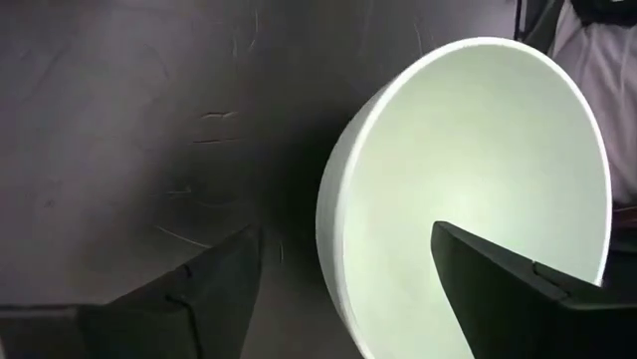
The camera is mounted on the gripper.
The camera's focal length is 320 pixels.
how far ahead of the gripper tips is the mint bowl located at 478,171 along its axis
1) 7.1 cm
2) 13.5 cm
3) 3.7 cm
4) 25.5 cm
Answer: 1)
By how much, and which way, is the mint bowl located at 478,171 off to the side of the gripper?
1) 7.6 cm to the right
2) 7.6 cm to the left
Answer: 1)
